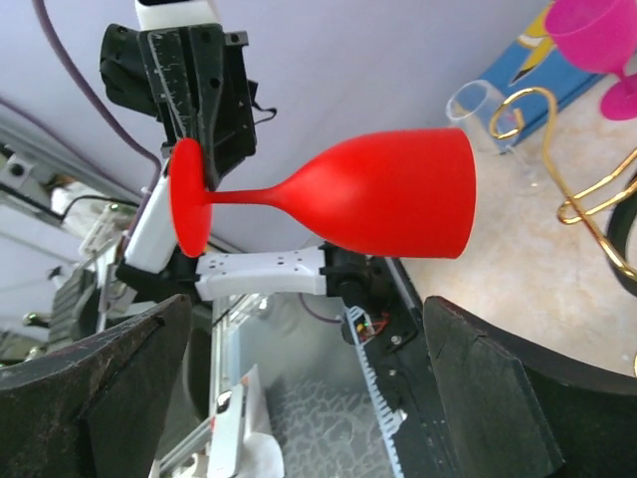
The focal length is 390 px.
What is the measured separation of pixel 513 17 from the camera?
719 mm

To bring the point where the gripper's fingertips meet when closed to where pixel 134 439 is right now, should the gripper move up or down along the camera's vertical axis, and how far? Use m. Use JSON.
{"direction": "down", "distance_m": 0.031}

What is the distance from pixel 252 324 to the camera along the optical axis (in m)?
0.981

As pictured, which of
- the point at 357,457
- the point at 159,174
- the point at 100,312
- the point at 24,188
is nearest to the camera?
the point at 159,174

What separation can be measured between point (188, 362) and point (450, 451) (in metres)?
0.865

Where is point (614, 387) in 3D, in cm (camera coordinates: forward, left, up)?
(6.0, -4.6, -2.3)

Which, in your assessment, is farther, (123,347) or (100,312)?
(100,312)

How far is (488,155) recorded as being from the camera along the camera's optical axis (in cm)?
64.9

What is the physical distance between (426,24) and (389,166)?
62.6cm

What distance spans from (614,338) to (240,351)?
30.36 inches

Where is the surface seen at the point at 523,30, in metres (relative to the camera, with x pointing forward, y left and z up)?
(0.736, -0.391, 0.405)

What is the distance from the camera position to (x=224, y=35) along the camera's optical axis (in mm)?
286

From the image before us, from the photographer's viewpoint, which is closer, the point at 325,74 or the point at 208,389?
the point at 325,74

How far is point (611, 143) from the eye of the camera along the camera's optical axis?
49.7 cm

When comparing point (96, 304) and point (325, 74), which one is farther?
point (325, 74)

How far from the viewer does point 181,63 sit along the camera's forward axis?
0.903 feet

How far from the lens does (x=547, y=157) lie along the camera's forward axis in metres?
0.540

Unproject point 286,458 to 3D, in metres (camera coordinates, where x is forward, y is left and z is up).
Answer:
(0.672, 0.056, -0.375)

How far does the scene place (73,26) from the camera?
24.19 inches

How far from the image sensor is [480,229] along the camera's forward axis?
594mm

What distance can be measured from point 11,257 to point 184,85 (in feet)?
10.331

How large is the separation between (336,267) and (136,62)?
1.197 ft

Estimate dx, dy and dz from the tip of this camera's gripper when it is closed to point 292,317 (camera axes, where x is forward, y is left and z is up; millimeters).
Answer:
(714, 54, -145)

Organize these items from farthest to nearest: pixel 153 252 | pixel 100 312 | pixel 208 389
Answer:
1. pixel 208 389
2. pixel 100 312
3. pixel 153 252

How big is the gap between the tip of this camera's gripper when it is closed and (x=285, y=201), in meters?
0.099

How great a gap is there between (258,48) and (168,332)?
2.197ft

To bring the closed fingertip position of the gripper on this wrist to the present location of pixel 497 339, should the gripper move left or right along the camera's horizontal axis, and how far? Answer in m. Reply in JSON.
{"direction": "right", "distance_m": 0.048}
